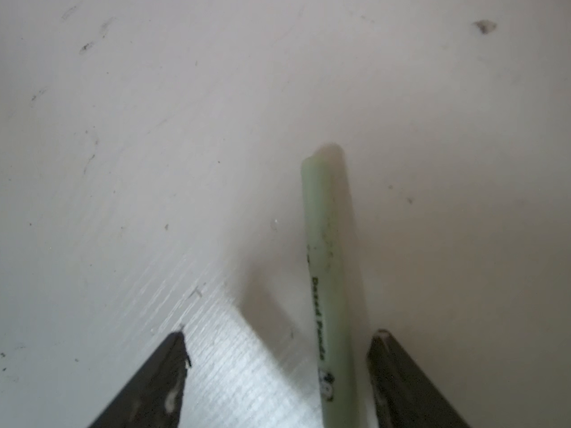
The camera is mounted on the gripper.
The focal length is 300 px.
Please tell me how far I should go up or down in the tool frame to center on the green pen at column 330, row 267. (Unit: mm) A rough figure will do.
Shift 19 millimetres up to line up.
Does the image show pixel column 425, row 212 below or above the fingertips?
In the image, pixel column 425, row 212 is above the fingertips.
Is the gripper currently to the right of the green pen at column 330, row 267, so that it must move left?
No
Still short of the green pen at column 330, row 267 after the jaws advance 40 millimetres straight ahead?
No
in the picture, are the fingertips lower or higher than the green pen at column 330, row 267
The fingertips are lower in the picture.
